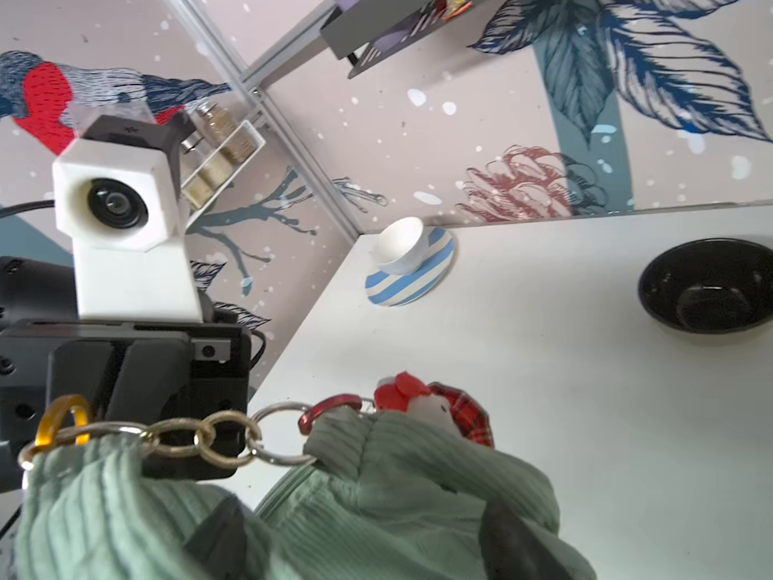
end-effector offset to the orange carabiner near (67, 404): 97 mm left; 4 mm up; 34 mm forward
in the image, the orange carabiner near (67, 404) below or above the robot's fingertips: above
